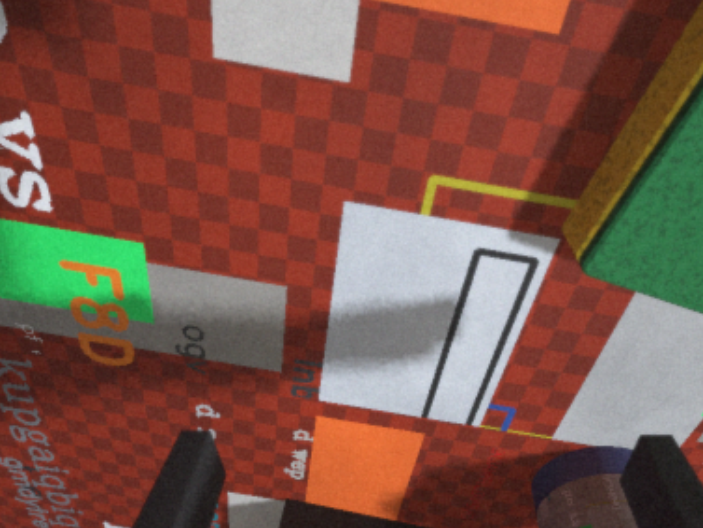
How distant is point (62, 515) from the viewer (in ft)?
1.004

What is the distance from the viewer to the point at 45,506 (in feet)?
0.990

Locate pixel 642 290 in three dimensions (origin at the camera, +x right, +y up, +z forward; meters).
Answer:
(0.088, -0.008, 0.143)

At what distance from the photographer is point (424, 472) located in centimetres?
24.5

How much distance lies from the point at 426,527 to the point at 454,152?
0.219 meters

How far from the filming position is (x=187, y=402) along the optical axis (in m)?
0.235

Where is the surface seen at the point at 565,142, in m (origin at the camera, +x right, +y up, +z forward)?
(0.067, 0.037, 0.151)

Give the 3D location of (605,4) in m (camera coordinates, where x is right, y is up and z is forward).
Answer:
(0.068, 0.069, 0.131)

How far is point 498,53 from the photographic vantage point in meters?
0.140

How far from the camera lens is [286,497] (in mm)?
270

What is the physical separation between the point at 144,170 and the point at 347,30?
84 millimetres

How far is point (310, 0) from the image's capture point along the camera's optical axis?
0.459ft

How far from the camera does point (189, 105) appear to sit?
0.160m

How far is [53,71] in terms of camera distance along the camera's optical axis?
6.28 inches
